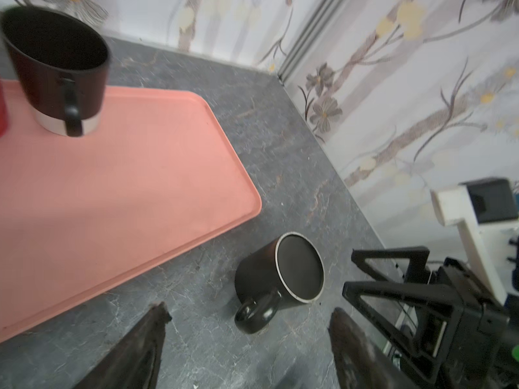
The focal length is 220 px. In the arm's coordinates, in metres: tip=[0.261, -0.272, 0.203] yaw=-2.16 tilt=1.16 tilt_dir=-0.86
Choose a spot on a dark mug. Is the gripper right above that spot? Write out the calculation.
Dark mug: pixel (281, 274)
Spot straight below the gripper: (150, 343)
Gap right in the picture ≈ 0.106 m
Gap up in the picture ≈ 0.057 m
Picture right, in the arm's axes = (cos(yaw), sin(yaw)) = (cos(-2.16), sin(-2.16)) = (-0.556, -0.831)
Picture up, in the arm's axes = (-sin(yaw), cos(yaw)) = (0.831, -0.556)
Move = gap right × picture right + gap up × picture up = 0.106 × (-0.556, -0.831) + 0.057 × (0.831, -0.556) = (-0.012, -0.120) m
Goal = tip + move = (0.261, -0.272) + (-0.012, -0.120) = (0.249, -0.392) m
Length of the move = √((-0.012)² + (-0.120)²) = 0.121 m
Lined up (within 0.02 m)? 0.121 ≥ 0.02, so no
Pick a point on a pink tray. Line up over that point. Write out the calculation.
Pink tray: pixel (58, 215)
Spot straight below the gripper: (150, 343)
Gap right in the picture ≈ -0.121 m
Gap up in the picture ≈ 0.107 m
Picture right, in the arm's axes = (cos(yaw), sin(yaw)) = (cos(-2.16), sin(-2.16)) = (-0.556, -0.831)
Picture up, in the arm's axes = (-sin(yaw), cos(yaw)) = (0.831, -0.556)
Move = gap right × picture right + gap up × picture up = -0.121 × (-0.556, -0.831) + 0.107 × (0.831, -0.556) = (0.156, 0.041) m
Goal = tip + move = (0.261, -0.272) + (0.156, 0.041) = (0.417, -0.231) m
Length of the move = √(0.156² + 0.041²) = 0.161 m
Already lined up (within 0.02 m)? 0.161 ≥ 0.02, so no
